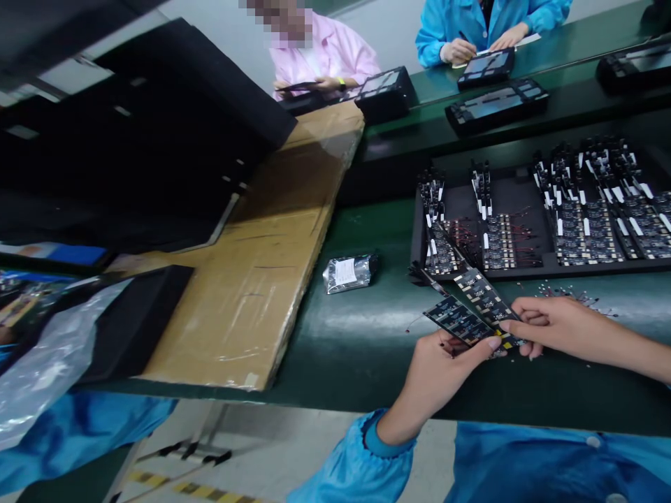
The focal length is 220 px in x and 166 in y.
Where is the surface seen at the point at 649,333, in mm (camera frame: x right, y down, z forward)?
(350, 137, 128)

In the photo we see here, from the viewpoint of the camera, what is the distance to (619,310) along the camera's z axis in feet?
0.506

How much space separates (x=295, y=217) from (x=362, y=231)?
206 mm

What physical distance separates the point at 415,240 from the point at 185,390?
22.80 inches

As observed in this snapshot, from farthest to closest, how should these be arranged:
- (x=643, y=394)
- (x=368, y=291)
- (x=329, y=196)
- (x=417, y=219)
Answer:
(x=329, y=196), (x=368, y=291), (x=417, y=219), (x=643, y=394)

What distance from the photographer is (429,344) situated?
23.5 cm

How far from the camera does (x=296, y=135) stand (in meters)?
0.988

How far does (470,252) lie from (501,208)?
0.128 metres

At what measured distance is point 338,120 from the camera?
2.884 feet

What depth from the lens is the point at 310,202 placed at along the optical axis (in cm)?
66.5

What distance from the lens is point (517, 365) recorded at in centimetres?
21.4

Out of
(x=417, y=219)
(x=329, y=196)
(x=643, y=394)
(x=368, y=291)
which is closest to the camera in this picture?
(x=643, y=394)

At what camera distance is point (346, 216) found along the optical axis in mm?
596

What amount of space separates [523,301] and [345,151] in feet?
2.434

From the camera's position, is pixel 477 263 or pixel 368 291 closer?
pixel 477 263

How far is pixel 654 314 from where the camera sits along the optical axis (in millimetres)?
127

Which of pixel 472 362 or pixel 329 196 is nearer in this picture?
pixel 472 362

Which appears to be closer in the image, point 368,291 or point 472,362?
point 472,362

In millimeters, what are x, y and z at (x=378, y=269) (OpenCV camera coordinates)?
(77, 49, 443)

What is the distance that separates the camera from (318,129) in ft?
3.035

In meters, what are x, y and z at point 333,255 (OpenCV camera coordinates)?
(-0.003, 0.011, 0.532)

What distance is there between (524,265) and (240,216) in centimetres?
79.3

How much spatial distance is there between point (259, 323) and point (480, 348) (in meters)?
0.439
